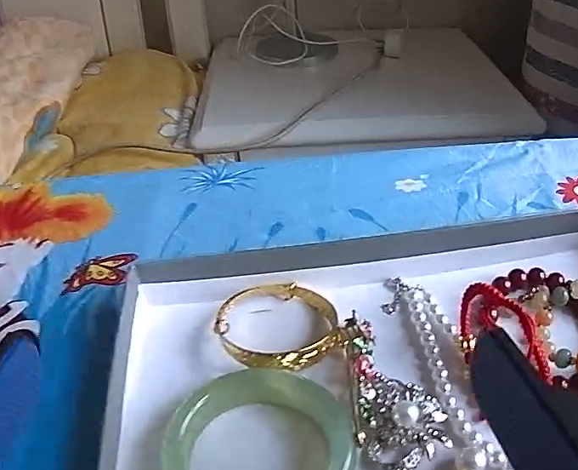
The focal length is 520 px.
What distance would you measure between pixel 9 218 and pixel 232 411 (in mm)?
233

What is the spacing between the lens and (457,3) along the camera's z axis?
98.3cm

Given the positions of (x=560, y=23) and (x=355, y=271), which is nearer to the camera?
(x=355, y=271)

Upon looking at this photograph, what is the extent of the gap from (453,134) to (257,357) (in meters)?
0.59

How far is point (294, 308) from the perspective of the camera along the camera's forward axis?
0.28 metres

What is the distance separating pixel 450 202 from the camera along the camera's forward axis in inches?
13.37

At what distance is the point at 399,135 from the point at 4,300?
57.2 centimetres

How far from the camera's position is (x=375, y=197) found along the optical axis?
347 mm

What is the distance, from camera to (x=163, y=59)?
936 mm

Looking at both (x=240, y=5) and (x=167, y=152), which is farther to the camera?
(x=240, y=5)

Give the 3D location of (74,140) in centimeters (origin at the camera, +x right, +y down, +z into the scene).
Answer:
(-33.9, -14.6, 77.0)

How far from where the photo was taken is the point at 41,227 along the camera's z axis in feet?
1.11

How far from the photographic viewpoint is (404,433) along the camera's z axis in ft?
0.69

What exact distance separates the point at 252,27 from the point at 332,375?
2.802ft

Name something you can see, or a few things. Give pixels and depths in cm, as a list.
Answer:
- blue cartoon cloth [326,185]: 36.0 cm

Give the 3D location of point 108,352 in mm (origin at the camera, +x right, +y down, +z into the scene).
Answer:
(-94, 63, 259)

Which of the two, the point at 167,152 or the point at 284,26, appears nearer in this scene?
the point at 167,152

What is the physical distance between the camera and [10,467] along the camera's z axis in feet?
0.68
